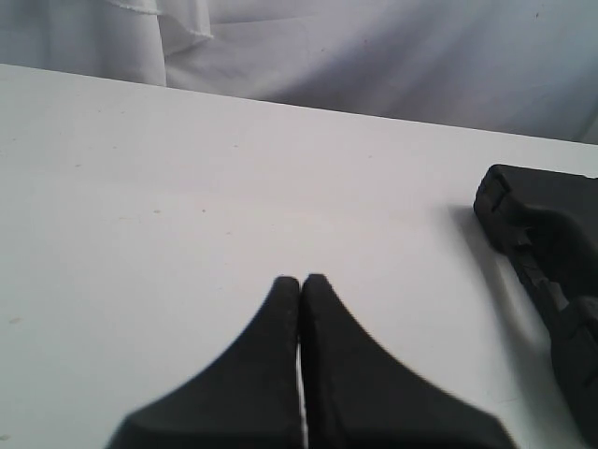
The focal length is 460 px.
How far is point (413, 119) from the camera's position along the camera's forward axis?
2.884 feet

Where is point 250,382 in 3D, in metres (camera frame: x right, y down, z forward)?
(-0.007, 0.026, 0.068)

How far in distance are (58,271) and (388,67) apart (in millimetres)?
662

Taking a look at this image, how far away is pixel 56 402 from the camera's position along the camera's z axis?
0.880ft

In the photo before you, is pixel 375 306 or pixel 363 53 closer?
pixel 375 306

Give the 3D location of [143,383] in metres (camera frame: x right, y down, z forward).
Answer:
(-0.094, 0.110, 0.284)

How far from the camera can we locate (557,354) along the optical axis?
314 millimetres

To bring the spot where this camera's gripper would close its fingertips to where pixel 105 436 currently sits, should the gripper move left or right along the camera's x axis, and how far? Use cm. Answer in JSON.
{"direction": "left", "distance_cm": 10.7}

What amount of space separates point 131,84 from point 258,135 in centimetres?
22.0

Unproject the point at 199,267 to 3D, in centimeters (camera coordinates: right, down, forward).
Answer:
(-7.9, 5.1, 37.2)

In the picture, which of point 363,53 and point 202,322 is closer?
point 202,322

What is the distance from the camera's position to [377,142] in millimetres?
597

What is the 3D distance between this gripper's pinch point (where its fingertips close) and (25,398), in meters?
0.232

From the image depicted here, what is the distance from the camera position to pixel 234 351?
0.259 feet

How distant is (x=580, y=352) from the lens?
29.1cm

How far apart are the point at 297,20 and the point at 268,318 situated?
2.617 feet

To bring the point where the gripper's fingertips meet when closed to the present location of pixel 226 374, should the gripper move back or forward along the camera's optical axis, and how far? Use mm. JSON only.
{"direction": "back", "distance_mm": 49}

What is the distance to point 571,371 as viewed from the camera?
0.297 meters

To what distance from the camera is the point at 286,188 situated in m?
0.482

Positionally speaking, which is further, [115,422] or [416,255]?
[416,255]

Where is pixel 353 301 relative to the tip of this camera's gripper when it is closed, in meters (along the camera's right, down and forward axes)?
(0.042, 0.045, 0.240)

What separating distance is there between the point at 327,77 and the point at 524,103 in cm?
36.3

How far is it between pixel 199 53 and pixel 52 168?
1.579 ft

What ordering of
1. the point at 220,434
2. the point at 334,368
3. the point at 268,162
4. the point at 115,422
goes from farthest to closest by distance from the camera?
the point at 268,162
the point at 115,422
the point at 334,368
the point at 220,434

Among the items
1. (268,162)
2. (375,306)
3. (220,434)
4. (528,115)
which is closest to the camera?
(220,434)

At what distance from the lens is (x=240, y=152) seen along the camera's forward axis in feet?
1.753

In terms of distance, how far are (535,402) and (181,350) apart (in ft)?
0.774
